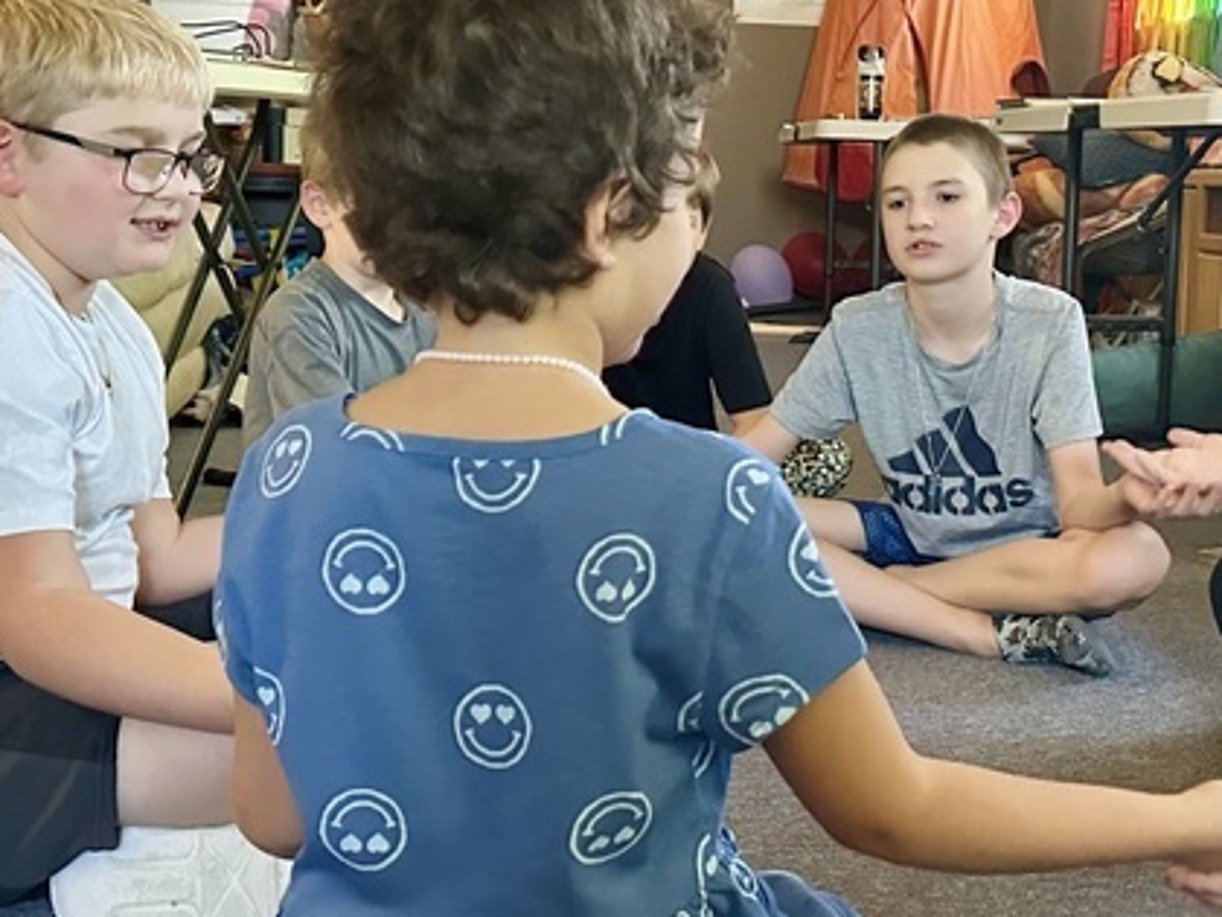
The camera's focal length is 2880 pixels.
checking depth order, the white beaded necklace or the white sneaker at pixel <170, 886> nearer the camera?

The white beaded necklace.

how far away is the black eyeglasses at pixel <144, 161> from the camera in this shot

2.35 m.

